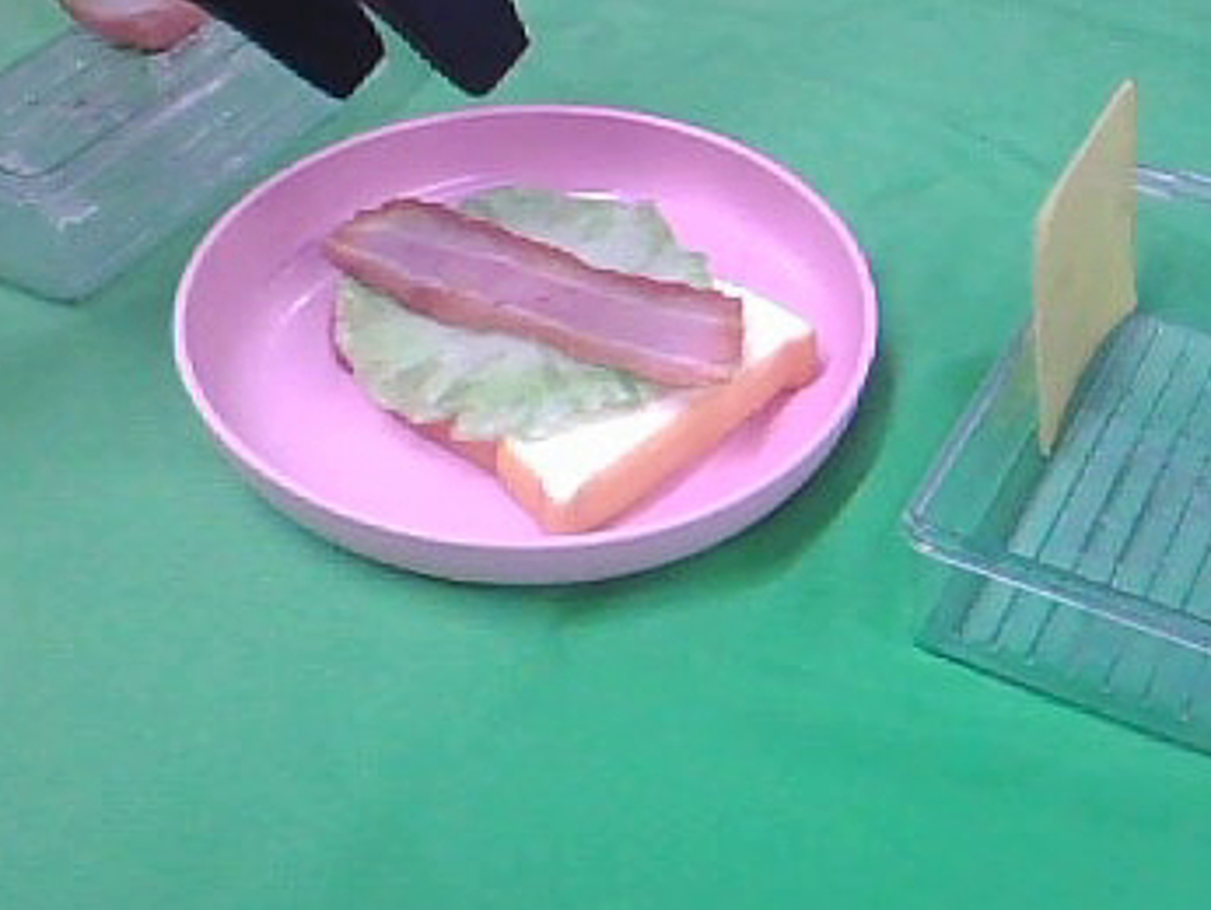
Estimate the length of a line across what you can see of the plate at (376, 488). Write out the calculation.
Real size ≈ 20.0 cm
Edge pixels: (176, 344), (873, 344)
Size in the image = 873 - 176 = 697 px
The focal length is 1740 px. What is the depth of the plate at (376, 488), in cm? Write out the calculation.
Depth = focal length × real size / size in the image = 1740 × 20.0 / 697 = 49.9 cm
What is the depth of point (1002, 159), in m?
0.635
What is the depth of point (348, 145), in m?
0.571
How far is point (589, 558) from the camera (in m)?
0.466
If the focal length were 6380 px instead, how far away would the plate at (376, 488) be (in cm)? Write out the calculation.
Depth = focal length × real size / size in the image = 6380 × 20.0 / 697 = 183.1 cm
